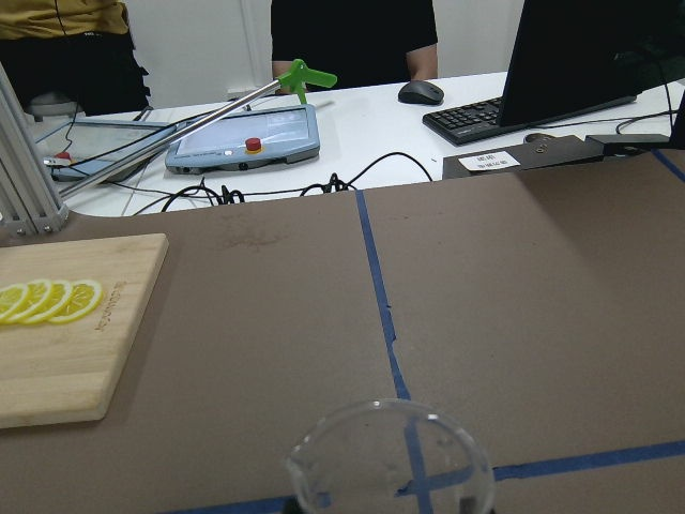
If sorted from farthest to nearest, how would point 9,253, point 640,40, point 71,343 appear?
point 640,40
point 9,253
point 71,343

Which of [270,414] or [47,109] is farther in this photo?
[47,109]

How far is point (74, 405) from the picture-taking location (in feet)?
1.26

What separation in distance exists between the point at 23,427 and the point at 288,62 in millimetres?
1263

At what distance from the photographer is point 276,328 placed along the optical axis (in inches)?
18.11

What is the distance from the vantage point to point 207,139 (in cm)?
99.4

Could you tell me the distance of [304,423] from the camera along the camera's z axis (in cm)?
37.8

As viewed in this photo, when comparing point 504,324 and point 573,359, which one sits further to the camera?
point 504,324

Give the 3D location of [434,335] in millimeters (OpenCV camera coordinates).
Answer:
(80, 71, 439)

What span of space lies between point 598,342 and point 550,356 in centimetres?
4.6

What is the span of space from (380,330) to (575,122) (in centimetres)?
78.4

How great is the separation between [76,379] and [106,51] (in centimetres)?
125.8

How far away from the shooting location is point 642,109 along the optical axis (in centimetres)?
102.9

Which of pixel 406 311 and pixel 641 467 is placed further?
pixel 406 311

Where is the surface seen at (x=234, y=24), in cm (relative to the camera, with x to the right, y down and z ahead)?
(-50.0, -106.3, 227.4)

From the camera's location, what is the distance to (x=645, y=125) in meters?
0.97

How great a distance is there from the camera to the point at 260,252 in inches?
21.92

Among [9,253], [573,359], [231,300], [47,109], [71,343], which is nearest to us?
[573,359]

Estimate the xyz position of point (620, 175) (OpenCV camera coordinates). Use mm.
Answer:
(354, -103, 633)

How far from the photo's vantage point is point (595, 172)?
0.64 metres

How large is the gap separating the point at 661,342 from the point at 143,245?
51.5cm

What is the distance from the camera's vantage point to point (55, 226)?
1.974 ft

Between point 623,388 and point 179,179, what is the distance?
0.80m
